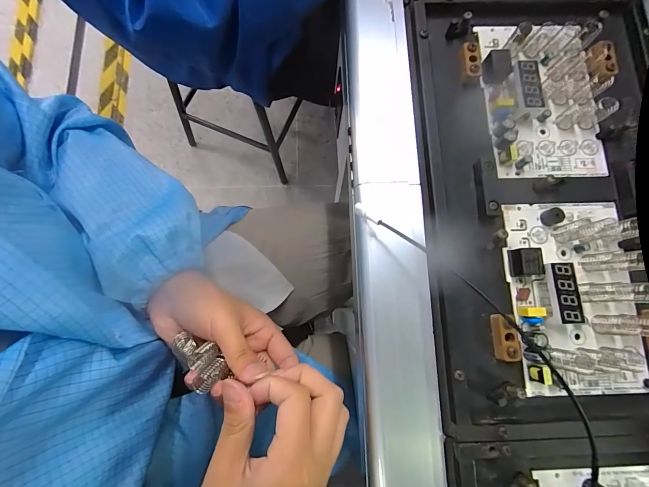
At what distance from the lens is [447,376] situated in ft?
0.74

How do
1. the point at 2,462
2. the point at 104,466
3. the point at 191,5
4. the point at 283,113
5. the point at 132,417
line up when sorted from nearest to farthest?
the point at 2,462
the point at 104,466
the point at 132,417
the point at 191,5
the point at 283,113

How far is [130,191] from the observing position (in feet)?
0.92

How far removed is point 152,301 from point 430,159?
0.24 meters

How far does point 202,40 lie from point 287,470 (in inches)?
13.82

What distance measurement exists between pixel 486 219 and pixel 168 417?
12.66 inches

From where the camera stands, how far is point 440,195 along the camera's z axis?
24.9cm

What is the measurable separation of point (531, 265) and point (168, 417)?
32.7 centimetres

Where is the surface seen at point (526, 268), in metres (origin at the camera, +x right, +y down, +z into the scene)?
(0.140, 0.017, 0.223)

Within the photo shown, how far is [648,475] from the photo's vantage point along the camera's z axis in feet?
0.70

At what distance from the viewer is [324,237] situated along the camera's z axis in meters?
0.48

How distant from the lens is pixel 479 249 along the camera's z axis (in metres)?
0.24

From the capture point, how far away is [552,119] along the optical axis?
262mm

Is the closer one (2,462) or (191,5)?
(2,462)

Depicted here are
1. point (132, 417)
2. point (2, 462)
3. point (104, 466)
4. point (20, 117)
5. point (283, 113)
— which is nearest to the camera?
point (2, 462)

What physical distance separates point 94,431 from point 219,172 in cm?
95.3

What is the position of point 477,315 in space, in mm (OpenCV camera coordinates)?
(111, 52, 233)

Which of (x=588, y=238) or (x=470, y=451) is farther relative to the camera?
(x=588, y=238)

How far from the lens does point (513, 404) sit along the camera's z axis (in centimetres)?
21.9

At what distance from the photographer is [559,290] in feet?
0.71

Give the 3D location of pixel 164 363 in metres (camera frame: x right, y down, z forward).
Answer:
(-0.131, 0.097, 0.262)

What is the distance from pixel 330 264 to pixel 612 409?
1.091ft

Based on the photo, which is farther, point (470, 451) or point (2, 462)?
point (470, 451)
